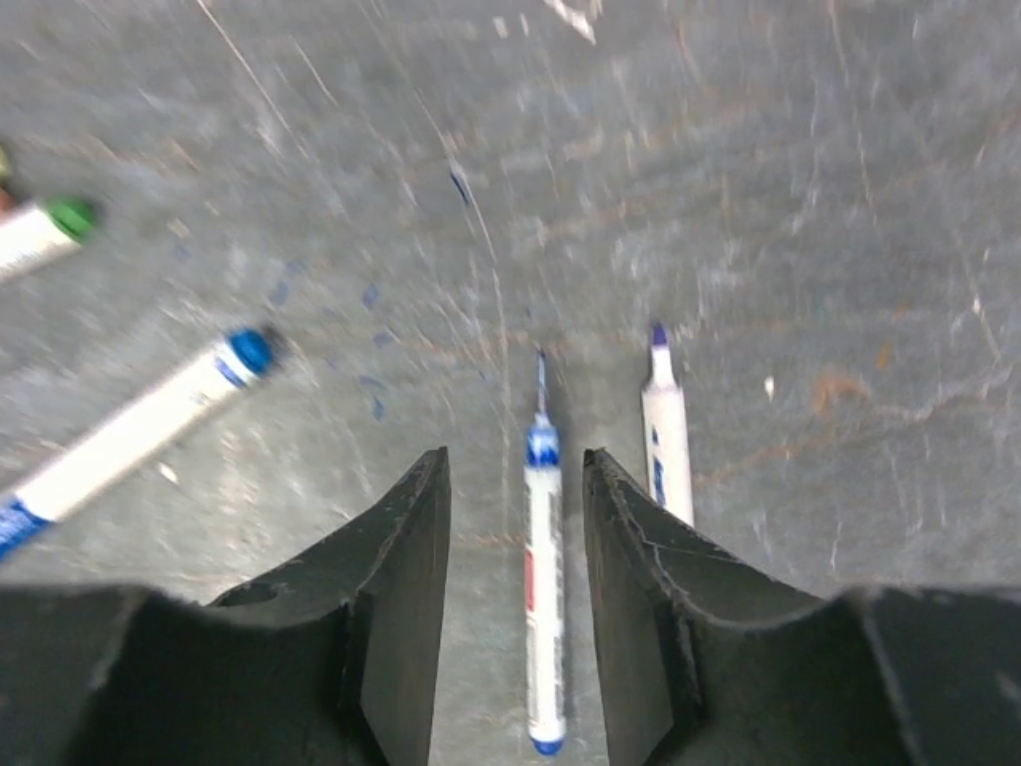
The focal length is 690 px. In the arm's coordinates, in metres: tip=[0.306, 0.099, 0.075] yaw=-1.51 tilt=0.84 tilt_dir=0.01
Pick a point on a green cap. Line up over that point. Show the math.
Green cap: at (69, 211)
Where the gripper would land: (508, 428)
Offset right in the image: about -0.128 m
Offset up in the image: about 0.065 m
Image right, in the arm's axes = (cos(yaw), sin(yaw)) = (cos(-1.51), sin(-1.51)) = (0.061, -0.998)
Image up, in the arm's axes = (-sin(yaw), cos(yaw)) = (0.998, 0.061)
Move = offset right * image right + offset up * image up = -0.128 * (0.061, -0.998) + 0.065 * (0.998, 0.061) = (0.057, 0.132) m
Target = tip + move = (0.306, 0.099) + (0.057, 0.132) = (0.363, 0.231) m
Distance to move = sqrt(0.057^2 + 0.132^2) = 0.144 m
Lined up to begin with (within 0.02 m)? 0.144 >= 0.02, so no
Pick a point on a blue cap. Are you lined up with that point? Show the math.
Blue cap: at (248, 343)
Where the gripper would land: (508, 428)
Offset right in the image: about -0.076 m
Offset up in the image: about 0.027 m
Image right, in the arm's axes = (cos(yaw), sin(yaw)) = (cos(-1.51), sin(-1.51)) = (0.061, -0.998)
Image up, in the arm's axes = (-sin(yaw), cos(yaw)) = (0.998, 0.061)
Move = offset right * image right + offset up * image up = -0.076 * (0.061, -0.998) + 0.027 * (0.998, 0.061) = (0.022, 0.077) m
Target = tip + move = (0.306, 0.099) + (0.022, 0.077) = (0.328, 0.176) m
Distance to move = sqrt(0.022^2 + 0.077^2) = 0.080 m
Lined up (within 0.02 m)? 0.080 >= 0.02, so no
